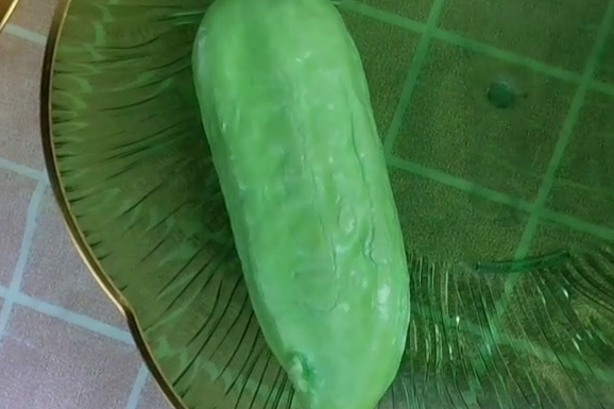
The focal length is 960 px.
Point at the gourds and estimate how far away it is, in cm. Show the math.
Location: (301, 198)
Edge pixels: (232, 233), (392, 190)
Span in pixels = √((392 - 232)² + (233 - 190)²) = 166 px
Real span ≈ 4.4 cm
Depth = focal length · real span / span in pixels = 960 · 4.4 / 166 = 25.4 cm
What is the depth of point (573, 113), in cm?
28.7
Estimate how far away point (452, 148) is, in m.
0.290
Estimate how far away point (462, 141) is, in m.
0.290
